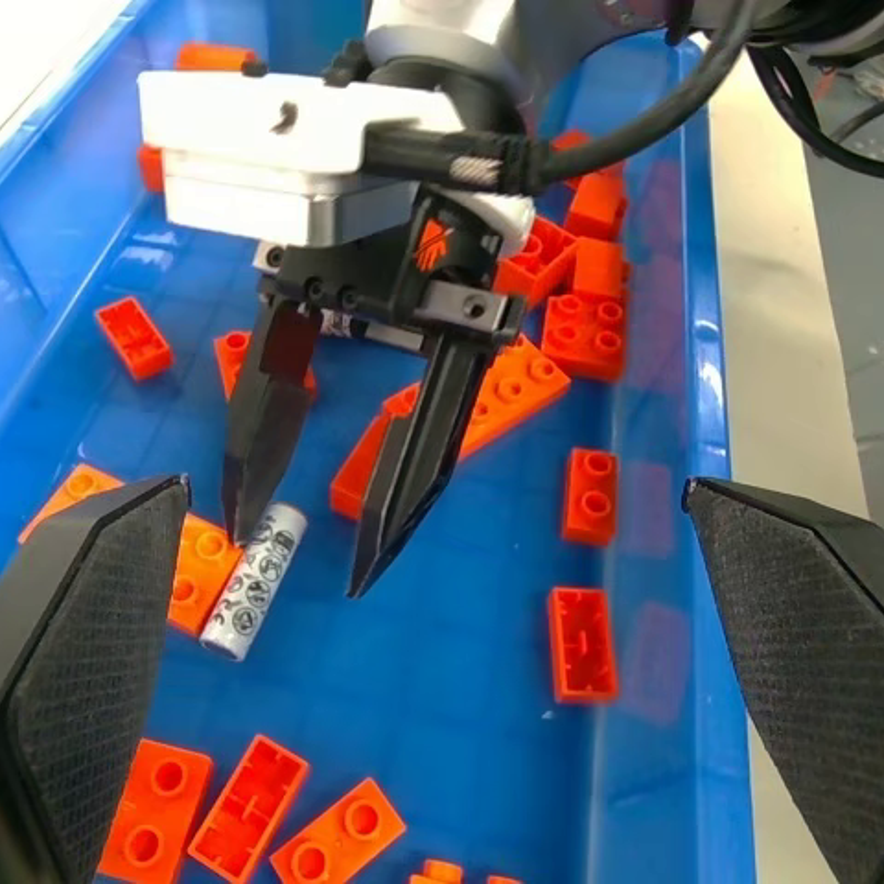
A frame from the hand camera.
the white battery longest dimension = 5 cm
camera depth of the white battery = 20 cm
